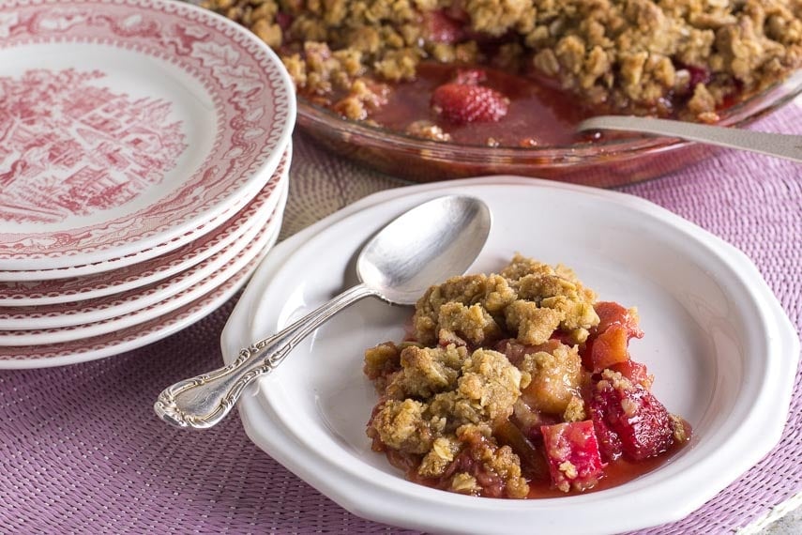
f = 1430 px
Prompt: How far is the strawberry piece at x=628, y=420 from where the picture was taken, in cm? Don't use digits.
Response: forty-five centimetres

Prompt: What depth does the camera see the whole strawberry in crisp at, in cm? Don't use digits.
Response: sixty-one centimetres

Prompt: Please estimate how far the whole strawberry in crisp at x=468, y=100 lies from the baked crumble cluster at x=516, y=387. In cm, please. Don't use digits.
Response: twenty centimetres

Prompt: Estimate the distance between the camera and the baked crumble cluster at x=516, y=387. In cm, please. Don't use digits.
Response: forty-four centimetres

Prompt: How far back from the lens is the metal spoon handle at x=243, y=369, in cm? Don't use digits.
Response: forty-six centimetres

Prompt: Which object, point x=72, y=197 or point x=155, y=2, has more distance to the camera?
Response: point x=155, y=2

